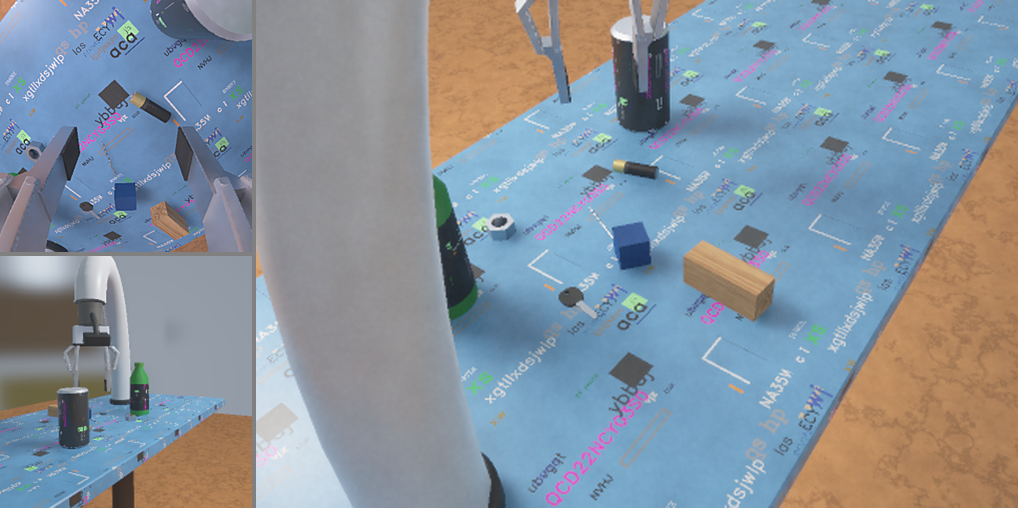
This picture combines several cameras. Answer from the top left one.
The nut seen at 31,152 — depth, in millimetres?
250 millimetres.
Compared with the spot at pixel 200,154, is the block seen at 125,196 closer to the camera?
No.
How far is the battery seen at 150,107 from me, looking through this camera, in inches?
8.4 inches.
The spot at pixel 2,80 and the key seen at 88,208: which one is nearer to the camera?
The spot at pixel 2,80.
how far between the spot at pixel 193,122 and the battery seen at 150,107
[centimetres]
6.6 centimetres.
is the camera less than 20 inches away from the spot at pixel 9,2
No.
